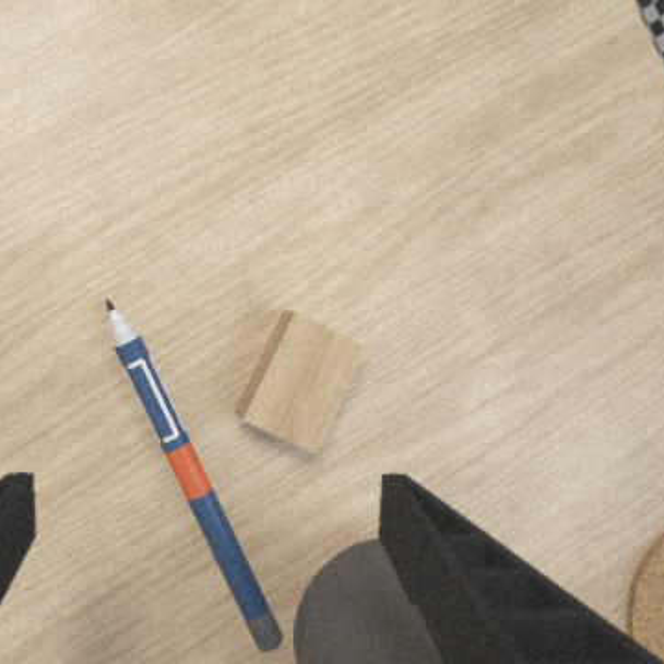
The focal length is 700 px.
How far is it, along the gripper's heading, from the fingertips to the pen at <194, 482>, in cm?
Roughly 10.4 cm
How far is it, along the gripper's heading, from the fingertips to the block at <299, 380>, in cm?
Roughly 10.8 cm
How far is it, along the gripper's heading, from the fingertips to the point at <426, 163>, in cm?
Roughly 14.7 cm
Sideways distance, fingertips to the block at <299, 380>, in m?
Right by 0.033 m
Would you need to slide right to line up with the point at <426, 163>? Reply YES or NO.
YES
